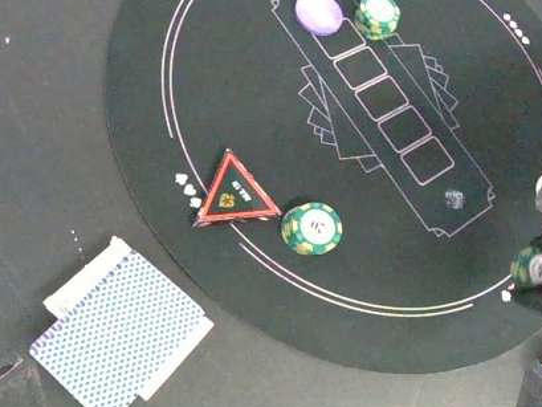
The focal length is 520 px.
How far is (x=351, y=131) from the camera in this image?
1.504 feet

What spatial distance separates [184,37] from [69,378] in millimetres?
288

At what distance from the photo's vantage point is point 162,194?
0.396 metres

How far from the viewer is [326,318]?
15.50 inches

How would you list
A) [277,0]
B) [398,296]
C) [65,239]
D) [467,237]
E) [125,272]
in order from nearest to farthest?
[125,272] < [65,239] < [398,296] < [467,237] < [277,0]

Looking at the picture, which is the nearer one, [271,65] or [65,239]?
[65,239]

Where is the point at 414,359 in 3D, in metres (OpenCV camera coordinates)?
(0.111, 0.122, 0.400)

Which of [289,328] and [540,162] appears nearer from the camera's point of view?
[289,328]

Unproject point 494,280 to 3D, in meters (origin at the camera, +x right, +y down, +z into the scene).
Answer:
(0.193, 0.066, 0.443)

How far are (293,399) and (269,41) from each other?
0.996ft

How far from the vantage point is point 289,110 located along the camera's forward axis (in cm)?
45.0

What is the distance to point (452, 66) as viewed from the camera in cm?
51.5

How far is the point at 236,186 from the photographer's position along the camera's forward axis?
1.317ft

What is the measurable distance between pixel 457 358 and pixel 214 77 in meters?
0.305

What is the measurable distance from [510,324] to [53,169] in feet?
1.269

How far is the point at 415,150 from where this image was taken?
0.469m

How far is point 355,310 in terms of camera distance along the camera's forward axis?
0.402 m

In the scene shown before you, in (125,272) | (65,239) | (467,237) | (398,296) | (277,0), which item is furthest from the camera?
(277,0)

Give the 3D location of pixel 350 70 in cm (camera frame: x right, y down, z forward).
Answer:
(7.3, -12.2, 48.1)

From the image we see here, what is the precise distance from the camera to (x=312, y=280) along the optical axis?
0.401 m

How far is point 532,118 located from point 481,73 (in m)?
0.068

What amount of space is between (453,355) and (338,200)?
155 mm
